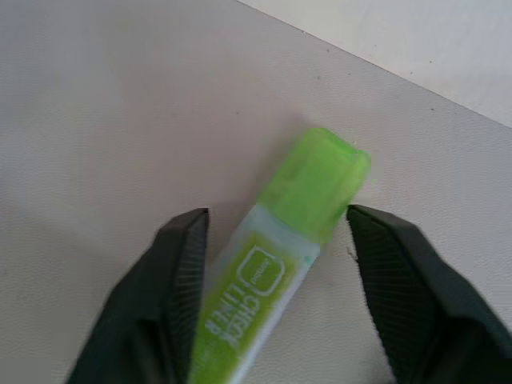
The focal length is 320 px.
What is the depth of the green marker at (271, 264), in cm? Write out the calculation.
True size ≈ 2.4 cm
Opposite edges: (230, 238), (300, 282)
Apparent size = sqrt((300 - 230)^2 + (282 - 238)^2) = 83 px
Distance from the camera = focal length * true size / apparent size = 320 * 2.4 / 83 = 9.3 cm
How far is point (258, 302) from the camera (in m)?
0.090
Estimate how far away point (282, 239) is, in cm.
9.4
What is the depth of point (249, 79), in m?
0.126
